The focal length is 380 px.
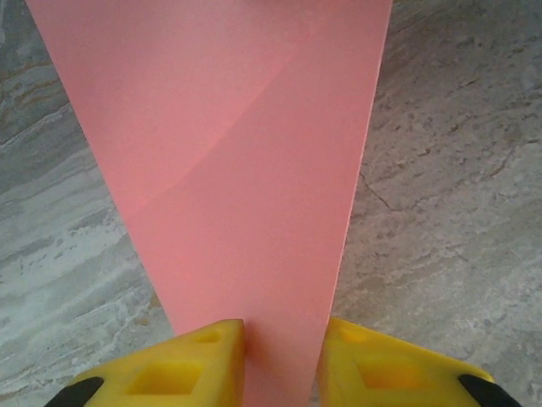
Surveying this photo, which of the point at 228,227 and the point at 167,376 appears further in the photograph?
the point at 228,227

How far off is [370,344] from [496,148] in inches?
2.79

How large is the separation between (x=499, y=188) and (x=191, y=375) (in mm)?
95

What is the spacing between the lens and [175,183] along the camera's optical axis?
11.3cm

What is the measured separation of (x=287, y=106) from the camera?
9.8 centimetres

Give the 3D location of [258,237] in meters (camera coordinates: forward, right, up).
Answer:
(0.104, -0.003, -0.009)

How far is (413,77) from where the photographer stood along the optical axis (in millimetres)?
111

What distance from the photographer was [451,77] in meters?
0.110

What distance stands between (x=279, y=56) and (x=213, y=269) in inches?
2.40

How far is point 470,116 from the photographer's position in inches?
4.28

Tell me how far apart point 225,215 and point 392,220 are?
0.048 meters

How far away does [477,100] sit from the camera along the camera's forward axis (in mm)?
109

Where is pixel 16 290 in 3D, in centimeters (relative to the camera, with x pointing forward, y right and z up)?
(12.2, -8.2, -2.8)

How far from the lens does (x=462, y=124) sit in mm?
109

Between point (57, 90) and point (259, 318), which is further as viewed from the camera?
point (57, 90)

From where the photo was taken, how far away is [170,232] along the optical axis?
0.374 feet

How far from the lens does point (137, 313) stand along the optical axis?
11.8cm

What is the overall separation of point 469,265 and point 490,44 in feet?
0.212

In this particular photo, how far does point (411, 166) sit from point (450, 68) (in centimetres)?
3.1

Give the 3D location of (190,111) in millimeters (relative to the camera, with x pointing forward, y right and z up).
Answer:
(110, -23, 27)

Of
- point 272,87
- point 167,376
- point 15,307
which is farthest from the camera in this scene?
point 15,307

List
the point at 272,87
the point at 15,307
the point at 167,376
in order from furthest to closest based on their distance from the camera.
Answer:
1. the point at 15,307
2. the point at 272,87
3. the point at 167,376
